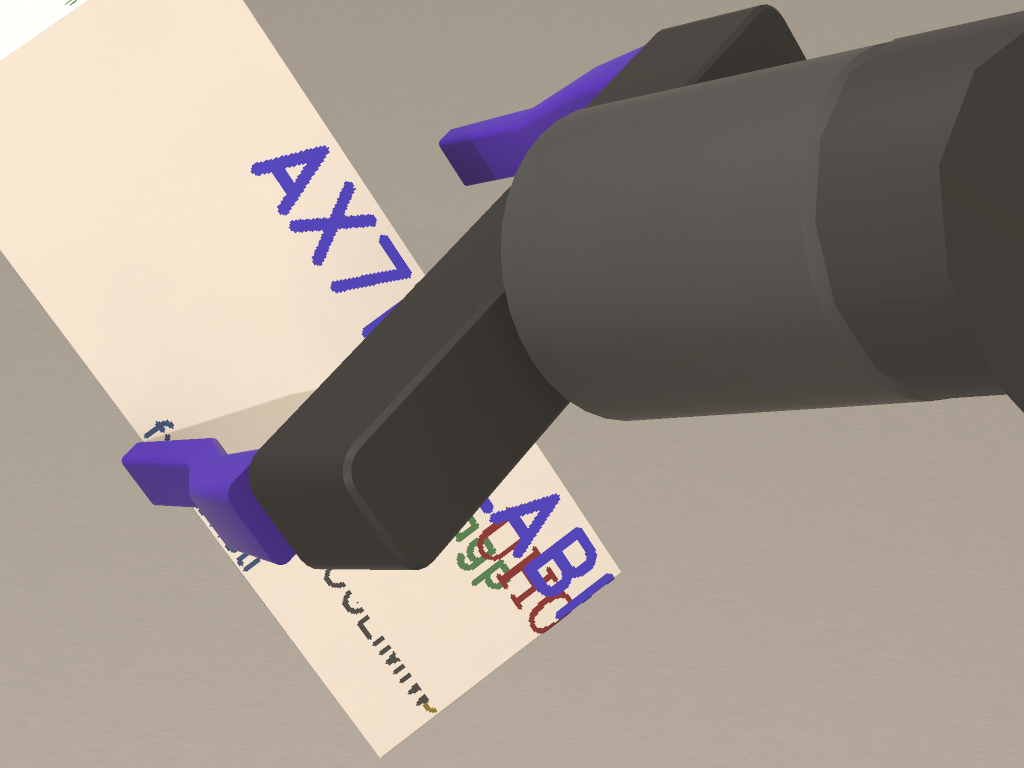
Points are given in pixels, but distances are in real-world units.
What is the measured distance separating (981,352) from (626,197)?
0.070 meters

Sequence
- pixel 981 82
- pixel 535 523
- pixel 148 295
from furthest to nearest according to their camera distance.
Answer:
pixel 535 523 → pixel 148 295 → pixel 981 82

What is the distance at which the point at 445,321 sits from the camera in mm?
401

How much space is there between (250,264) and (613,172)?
0.341ft

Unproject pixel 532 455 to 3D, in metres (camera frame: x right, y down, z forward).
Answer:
(0.004, 0.015, 0.486)

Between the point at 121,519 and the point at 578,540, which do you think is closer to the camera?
the point at 578,540

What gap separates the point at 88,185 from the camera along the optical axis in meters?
0.441

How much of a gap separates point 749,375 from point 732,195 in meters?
0.031

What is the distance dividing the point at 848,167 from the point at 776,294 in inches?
0.95

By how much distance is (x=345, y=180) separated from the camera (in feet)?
1.504

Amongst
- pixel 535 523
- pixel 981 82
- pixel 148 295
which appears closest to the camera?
pixel 981 82

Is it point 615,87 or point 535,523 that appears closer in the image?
point 615,87

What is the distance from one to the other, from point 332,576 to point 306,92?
1.989m

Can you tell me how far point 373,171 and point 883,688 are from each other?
845mm

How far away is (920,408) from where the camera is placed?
198.1 centimetres

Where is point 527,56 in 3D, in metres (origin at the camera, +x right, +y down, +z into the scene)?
(0.017, -0.355, 2.480)

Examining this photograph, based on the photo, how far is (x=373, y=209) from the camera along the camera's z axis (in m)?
0.462

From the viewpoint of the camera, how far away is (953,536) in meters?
1.848

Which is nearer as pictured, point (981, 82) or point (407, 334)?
point (981, 82)

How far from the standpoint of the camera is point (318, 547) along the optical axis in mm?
396

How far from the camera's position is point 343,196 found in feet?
1.506

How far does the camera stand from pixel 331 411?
39.5cm

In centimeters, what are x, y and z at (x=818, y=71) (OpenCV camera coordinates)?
(4.8, -4.9, 35.7)
